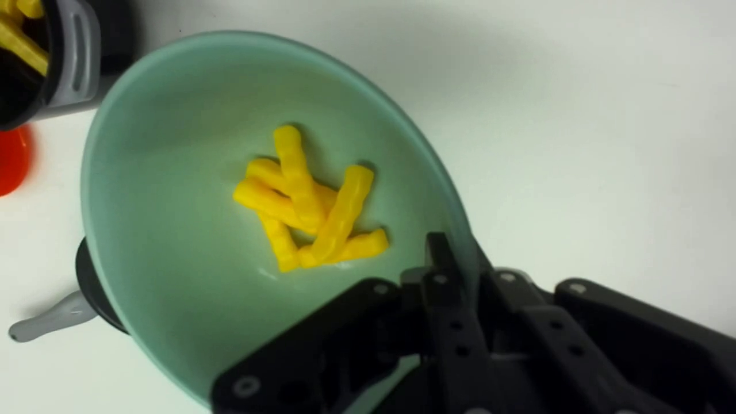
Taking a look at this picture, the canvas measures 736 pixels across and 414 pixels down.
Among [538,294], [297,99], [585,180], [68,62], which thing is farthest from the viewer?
[585,180]

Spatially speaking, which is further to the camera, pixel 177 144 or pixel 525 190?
pixel 525 190

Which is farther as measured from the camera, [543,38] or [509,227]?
[509,227]

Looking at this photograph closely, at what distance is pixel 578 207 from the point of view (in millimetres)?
317

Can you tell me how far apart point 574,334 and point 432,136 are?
0.22 metres

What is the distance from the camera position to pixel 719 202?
1.016ft

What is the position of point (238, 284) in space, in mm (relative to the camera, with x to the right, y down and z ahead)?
(-70, 41, 227)

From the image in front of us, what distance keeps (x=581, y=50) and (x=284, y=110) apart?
20.2cm

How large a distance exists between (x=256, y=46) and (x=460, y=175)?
0.685 ft

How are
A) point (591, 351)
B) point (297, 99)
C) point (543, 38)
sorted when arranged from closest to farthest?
point (591, 351)
point (297, 99)
point (543, 38)

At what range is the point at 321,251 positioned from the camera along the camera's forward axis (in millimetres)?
213

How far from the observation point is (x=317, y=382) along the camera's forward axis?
89 mm

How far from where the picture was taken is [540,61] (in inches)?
10.89

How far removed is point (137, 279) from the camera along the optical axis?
0.19 m

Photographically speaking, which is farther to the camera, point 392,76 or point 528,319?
point 392,76

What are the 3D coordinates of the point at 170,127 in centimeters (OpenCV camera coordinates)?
(-8.4, -3.4, 17.8)

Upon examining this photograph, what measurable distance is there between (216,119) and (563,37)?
22.0 cm

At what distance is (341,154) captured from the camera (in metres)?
0.20

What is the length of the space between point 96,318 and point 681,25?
51.5cm

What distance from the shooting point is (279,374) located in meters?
0.09

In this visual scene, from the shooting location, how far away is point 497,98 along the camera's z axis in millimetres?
287

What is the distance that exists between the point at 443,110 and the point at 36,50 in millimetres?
267

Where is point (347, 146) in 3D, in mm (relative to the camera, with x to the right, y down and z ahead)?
(-10, -29, 200)
